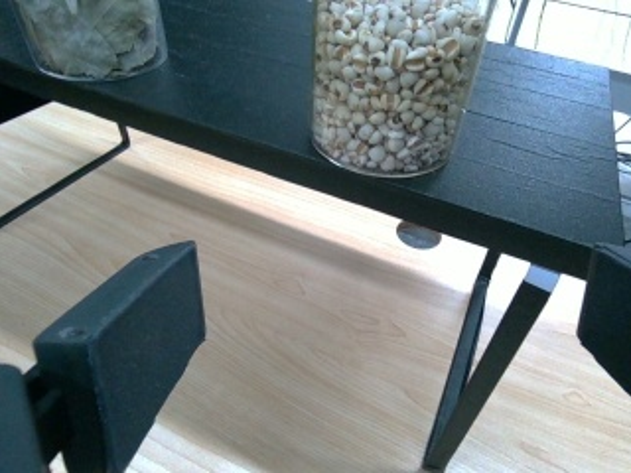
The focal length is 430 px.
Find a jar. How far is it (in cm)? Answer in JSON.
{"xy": [397, 46], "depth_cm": 13.9}
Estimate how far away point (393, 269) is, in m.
0.430
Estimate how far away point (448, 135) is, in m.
0.170
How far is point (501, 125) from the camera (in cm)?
21.2
